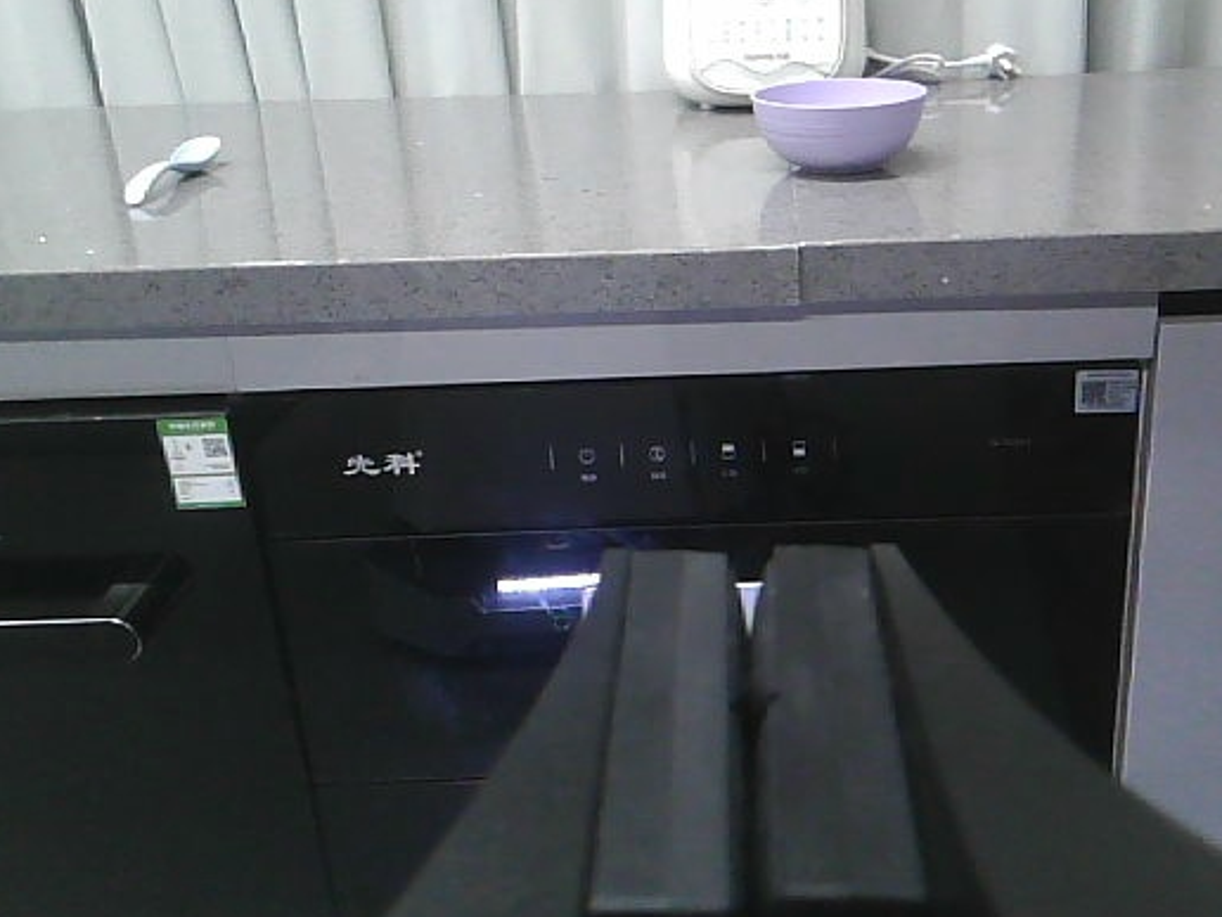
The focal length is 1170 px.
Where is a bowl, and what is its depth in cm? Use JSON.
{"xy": [841, 124], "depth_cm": 84.3}
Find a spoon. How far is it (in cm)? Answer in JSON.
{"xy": [178, 162], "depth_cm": 94.9}
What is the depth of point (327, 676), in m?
0.840
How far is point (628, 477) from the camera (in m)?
0.791
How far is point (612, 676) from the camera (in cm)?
9.2
